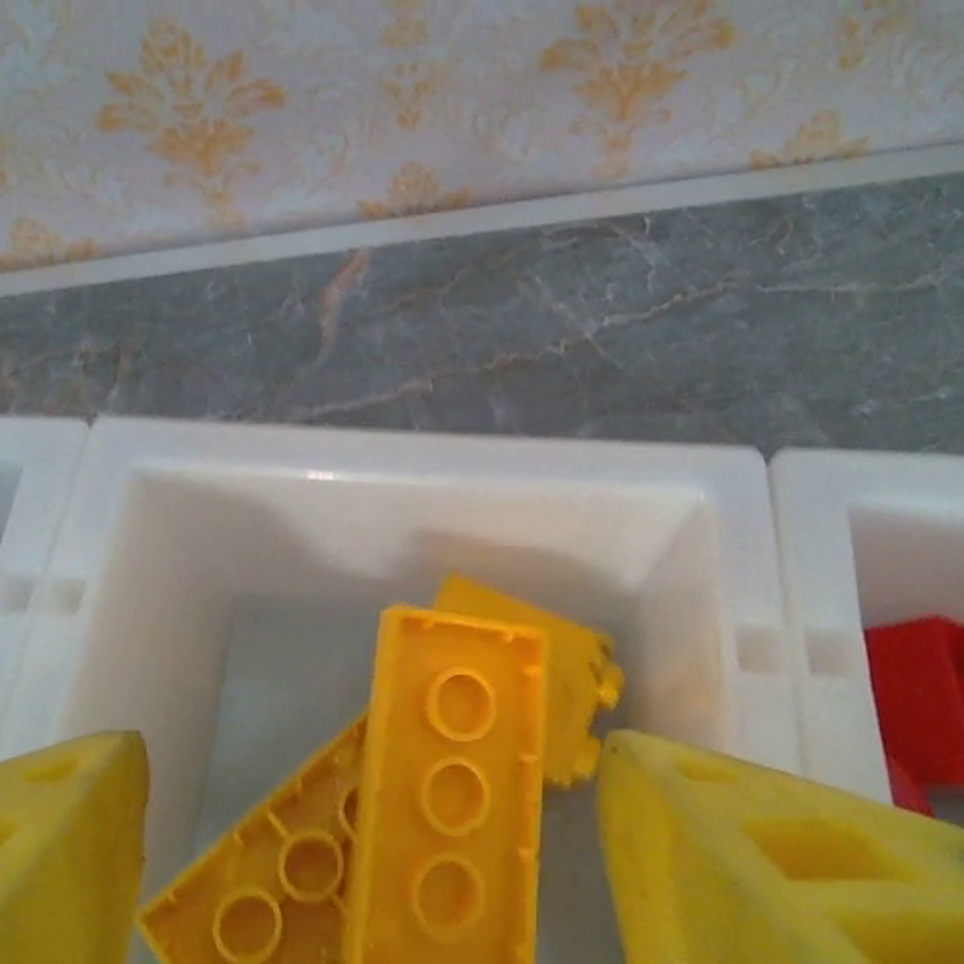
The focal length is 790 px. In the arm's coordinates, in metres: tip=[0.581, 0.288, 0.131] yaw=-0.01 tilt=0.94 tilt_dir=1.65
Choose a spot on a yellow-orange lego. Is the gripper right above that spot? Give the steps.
Yellow-orange lego: pixel (452, 784)
Where the gripper would land: (416, 810)
Offset right in the image ≈ 0.007 m
Offset up in the image ≈ 0.005 m
Image right, in the arm's axes = (cos(yaw), sin(yaw)) = (cos(-0.01), sin(-0.01)) = (1.000, -0.010)
Image up, in the arm's axes = (-sin(yaw), cos(yaw)) = (0.010, 1.000)
Move = offset right × image right + offset up × image up = 0.007 × (1.000, -0.010) + 0.005 × (0.010, 1.000) = (0.007, 0.005) m
Target = tip + move = (0.581, 0.288) + (0.007, 0.005) = (0.588, 0.293) m
Length of the move = √(0.007² + 0.005²) = 0.009 m
Lined up (within 0.02 m)? 0.009 < 0.02, so yes
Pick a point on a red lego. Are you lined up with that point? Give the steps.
Red lego: pixel (938, 673)
Where the gripper would land: (416, 810)
Offset right in the image ≈ 0.101 m
Offset up in the image ≈ 0.024 m
Image right, in the arm's axes = (cos(yaw), sin(yaw)) = (cos(-0.01), sin(-0.01)) = (1.000, -0.010)
Image up, in the arm's axes = (-sin(yaw), cos(yaw)) = (0.010, 1.000)
Move = offset right × image right + offset up × image up = 0.101 × (1.000, -0.010) + 0.024 × (0.010, 1.000) = (0.101, 0.023) m
Target = tip + move = (0.581, 0.288) + (0.101, 0.023) = (0.682, 0.311) m
Length of the move = √(0.101² + 0.023²) = 0.104 m
Lined up (within 0.02 m)? 0.104 ≥ 0.02, so no
